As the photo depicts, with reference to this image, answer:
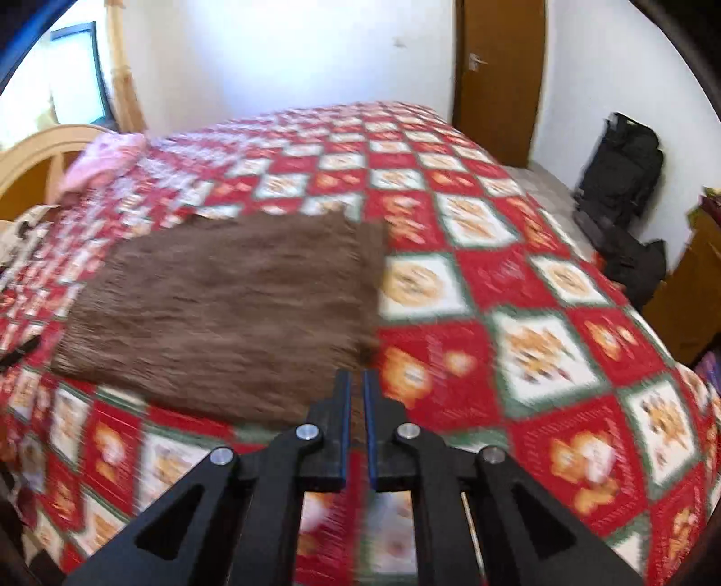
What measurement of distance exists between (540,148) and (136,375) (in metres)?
3.013

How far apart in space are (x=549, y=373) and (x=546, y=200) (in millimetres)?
2194

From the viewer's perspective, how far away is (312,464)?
0.065 metres

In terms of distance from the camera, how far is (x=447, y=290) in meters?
0.238

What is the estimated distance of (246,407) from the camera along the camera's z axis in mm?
179

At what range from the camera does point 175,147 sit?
90.2 centimetres

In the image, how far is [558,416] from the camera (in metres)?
0.130

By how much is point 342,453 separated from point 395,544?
10.1cm

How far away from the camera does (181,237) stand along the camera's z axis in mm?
325

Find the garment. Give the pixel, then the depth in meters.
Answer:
[235,307], 0.243 meters

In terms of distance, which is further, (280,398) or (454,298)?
(454,298)

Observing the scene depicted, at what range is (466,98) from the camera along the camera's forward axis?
1600mm

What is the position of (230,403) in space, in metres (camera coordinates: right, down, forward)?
(-0.090, 0.071, 0.183)

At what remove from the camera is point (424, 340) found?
0.205 meters

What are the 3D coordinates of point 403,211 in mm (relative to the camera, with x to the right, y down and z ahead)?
(67, -126, 341)

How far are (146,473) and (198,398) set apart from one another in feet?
0.279

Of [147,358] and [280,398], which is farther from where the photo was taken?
[147,358]

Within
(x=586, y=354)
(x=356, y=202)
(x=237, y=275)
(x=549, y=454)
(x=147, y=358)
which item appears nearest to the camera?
(x=549, y=454)
